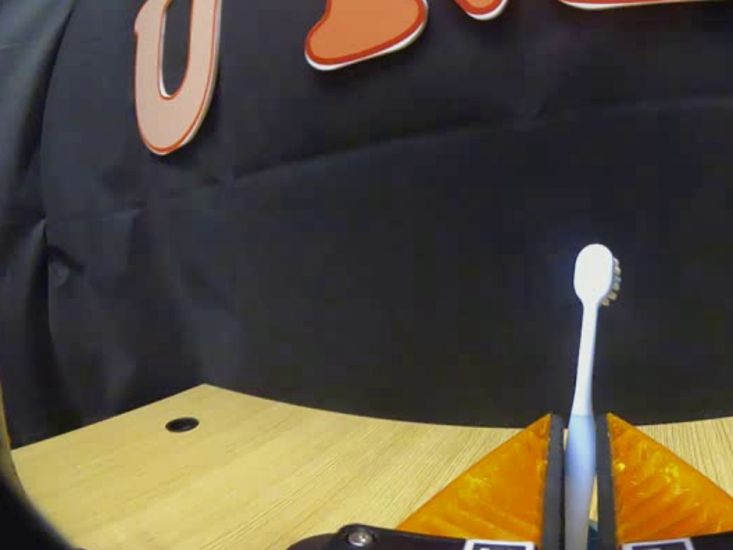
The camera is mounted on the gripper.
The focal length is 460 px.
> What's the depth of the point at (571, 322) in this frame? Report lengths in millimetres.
Roughly 317 mm from the viewpoint.
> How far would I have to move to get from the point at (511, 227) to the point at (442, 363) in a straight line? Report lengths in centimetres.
Best guess: 16.9 cm.
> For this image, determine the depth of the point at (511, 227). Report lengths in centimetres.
Its depth is about 30.8 cm.
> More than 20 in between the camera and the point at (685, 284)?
No
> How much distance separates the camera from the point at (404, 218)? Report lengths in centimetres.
The point at (404, 218) sits about 35.5 cm away.
